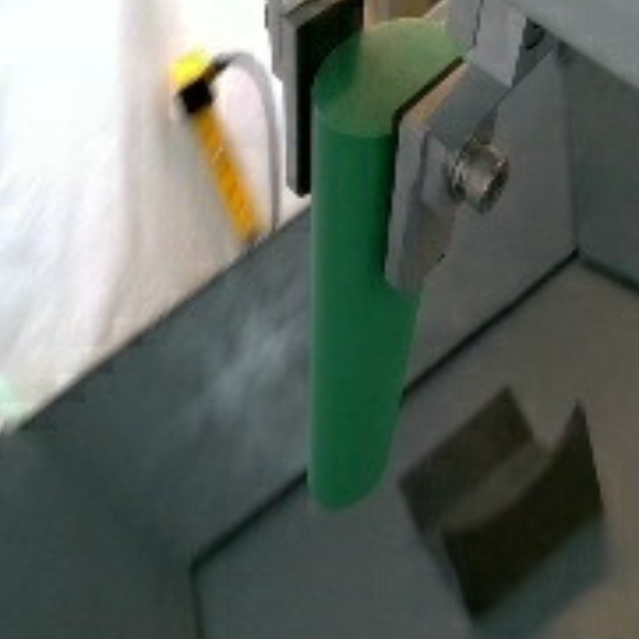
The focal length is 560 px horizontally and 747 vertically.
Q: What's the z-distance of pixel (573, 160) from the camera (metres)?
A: 0.66 m
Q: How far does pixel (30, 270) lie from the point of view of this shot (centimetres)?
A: 67 cm
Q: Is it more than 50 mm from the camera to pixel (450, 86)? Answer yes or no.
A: yes
